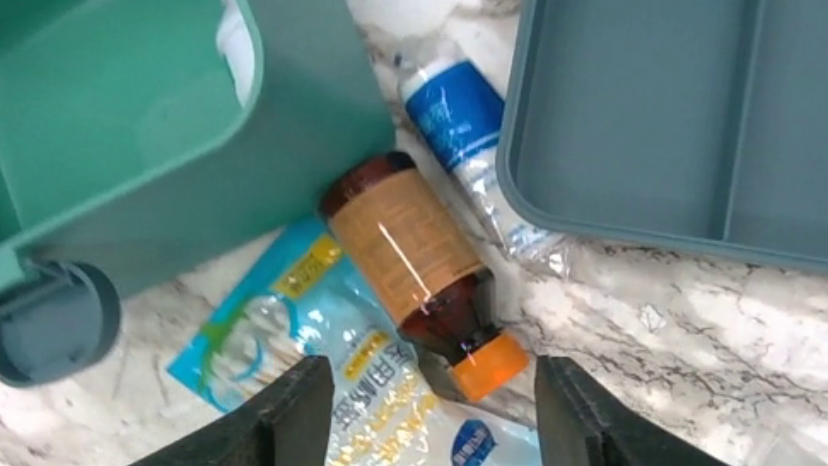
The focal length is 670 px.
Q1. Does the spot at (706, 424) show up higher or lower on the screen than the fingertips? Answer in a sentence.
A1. In the photo, the spot at (706, 424) appears lower than the fingertips.

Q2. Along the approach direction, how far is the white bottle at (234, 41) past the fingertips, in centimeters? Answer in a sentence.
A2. Measured along the approach axis, the fingertips are short of the white bottle at (234, 41) by 16.0 centimeters.

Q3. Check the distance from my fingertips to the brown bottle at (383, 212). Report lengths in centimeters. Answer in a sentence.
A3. The Euclidean distance from the gripper fingertips to the brown bottle at (383, 212) is 11.4 centimeters.

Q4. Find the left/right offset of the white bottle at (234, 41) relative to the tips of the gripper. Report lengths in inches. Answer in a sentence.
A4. The left/right displacement of the white bottle at (234, 41) relative to the tool tip is 3.2 inches to the left.

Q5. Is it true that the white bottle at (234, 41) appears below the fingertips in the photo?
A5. No.

